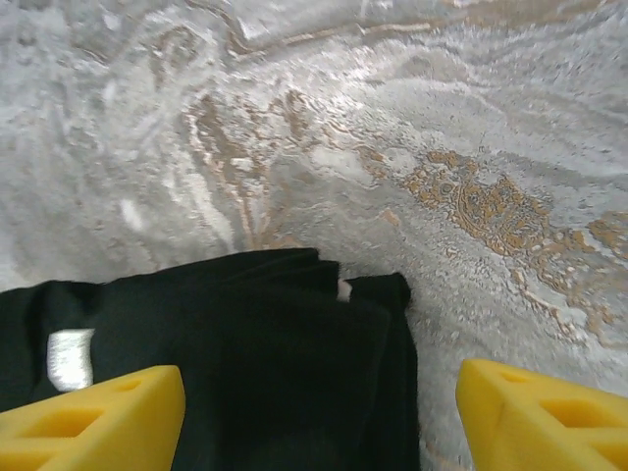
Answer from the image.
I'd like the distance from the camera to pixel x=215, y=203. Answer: 22.8 centimeters.
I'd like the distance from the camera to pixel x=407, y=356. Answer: 15.9 centimeters.
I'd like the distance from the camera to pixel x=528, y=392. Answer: 7.2 centimeters.
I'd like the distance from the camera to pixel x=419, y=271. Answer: 16.7 centimeters.
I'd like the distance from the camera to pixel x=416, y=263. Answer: 16.8 centimeters.
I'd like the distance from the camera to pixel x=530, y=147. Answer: 15.5 centimeters.
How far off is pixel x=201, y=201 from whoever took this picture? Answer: 23.4 centimeters.
